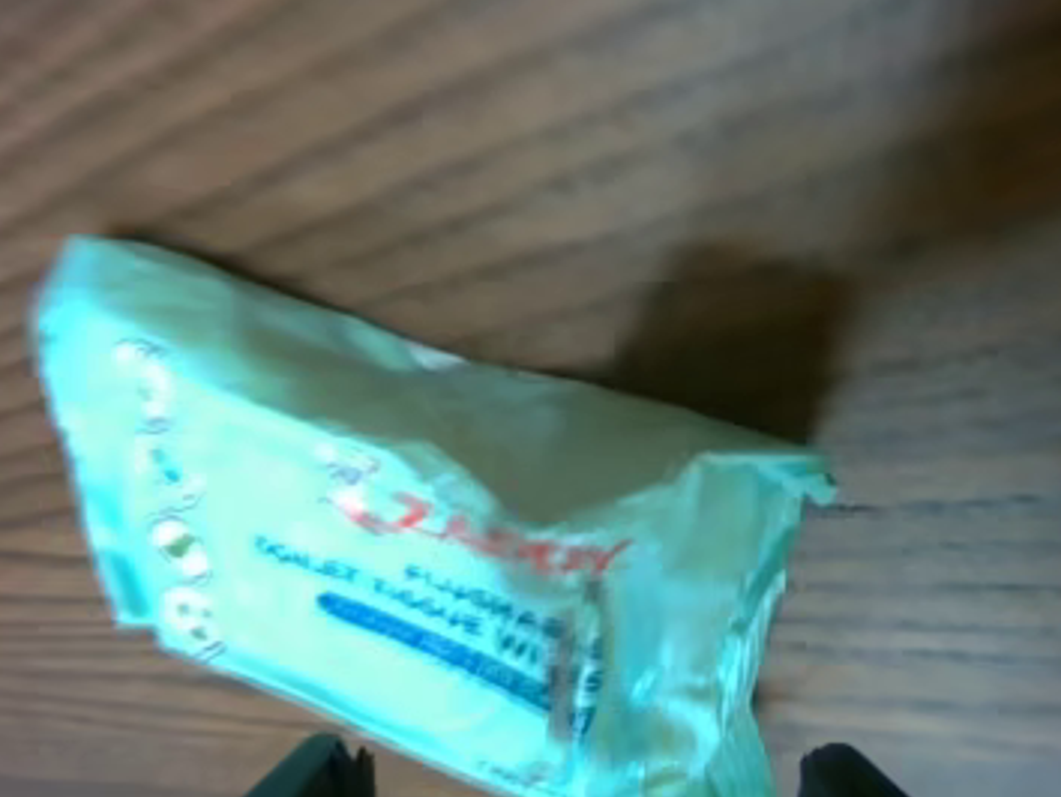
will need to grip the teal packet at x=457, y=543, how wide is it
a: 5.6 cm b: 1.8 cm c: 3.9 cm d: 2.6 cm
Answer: a
